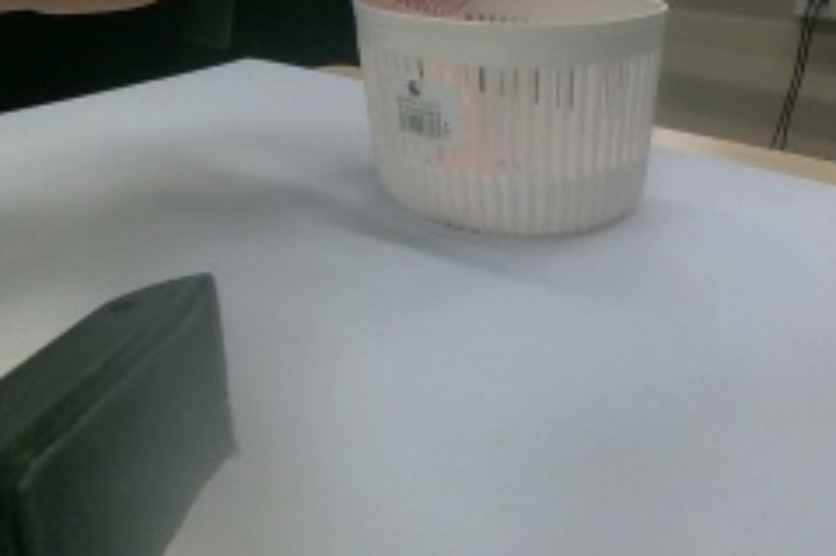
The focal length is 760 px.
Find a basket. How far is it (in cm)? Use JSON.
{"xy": [508, 85], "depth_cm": 32.3}
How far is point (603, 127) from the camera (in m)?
0.344
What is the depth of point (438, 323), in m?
0.296
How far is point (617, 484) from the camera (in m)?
0.218
